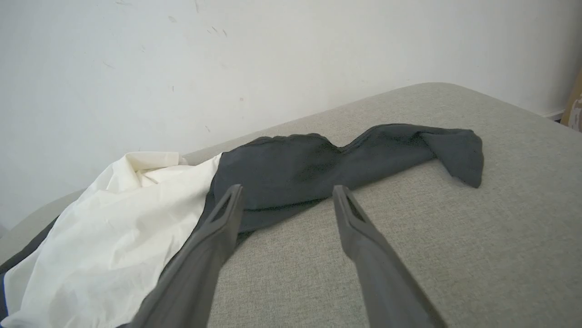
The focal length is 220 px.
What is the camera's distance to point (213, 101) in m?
0.565

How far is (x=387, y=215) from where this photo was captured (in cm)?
20.7

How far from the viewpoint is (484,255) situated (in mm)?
160

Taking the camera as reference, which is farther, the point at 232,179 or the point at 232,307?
the point at 232,179

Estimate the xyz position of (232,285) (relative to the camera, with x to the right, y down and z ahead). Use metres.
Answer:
(-0.051, 0.109, 0.199)

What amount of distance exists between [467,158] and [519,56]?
594 millimetres

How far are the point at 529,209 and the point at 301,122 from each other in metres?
0.325

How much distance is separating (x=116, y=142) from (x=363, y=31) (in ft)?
2.305

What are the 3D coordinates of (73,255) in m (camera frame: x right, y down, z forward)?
(-0.261, 0.112, 0.260)

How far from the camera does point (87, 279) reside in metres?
0.227

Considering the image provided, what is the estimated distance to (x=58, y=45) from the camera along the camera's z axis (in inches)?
18.40

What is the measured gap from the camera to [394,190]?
0.227 metres

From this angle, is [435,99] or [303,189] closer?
[303,189]

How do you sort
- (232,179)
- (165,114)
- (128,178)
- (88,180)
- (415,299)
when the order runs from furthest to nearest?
(88,180)
(165,114)
(128,178)
(232,179)
(415,299)

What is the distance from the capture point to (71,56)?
483 mm

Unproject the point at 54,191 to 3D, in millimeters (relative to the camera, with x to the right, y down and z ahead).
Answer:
(-777, 93, 708)

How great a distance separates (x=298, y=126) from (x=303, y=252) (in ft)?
0.855

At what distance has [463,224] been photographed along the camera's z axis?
0.597 feet

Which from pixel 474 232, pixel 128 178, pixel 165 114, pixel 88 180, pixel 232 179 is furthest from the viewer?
pixel 88 180

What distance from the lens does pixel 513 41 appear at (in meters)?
0.524

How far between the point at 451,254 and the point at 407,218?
0.138 ft

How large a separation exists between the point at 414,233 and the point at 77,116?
783 millimetres

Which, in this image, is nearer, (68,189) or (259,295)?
(259,295)
